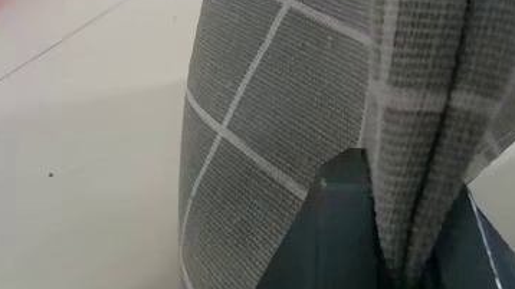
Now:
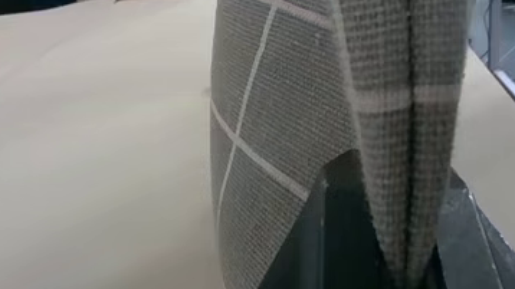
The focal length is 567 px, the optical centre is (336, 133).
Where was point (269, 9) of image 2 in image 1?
moved
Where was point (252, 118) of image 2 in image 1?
moved
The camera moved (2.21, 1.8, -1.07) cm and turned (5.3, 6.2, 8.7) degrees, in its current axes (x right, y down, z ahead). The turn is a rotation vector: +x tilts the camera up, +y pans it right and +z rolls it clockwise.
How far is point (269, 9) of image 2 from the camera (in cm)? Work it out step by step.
In image 1: it moved, so can't triangulate
Depth by eye ≈ 12.7 cm
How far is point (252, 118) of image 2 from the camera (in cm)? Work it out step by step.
In image 1: it moved, so can't triangulate
Depth by eye ≈ 12.7 cm
